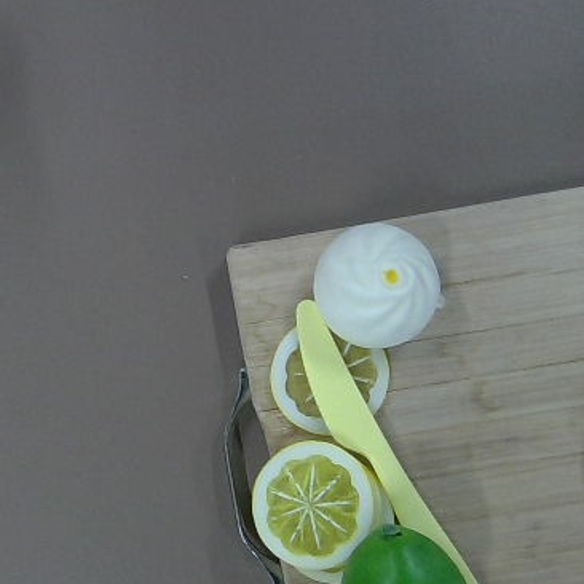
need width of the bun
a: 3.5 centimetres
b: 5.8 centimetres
b
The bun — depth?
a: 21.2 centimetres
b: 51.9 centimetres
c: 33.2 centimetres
c
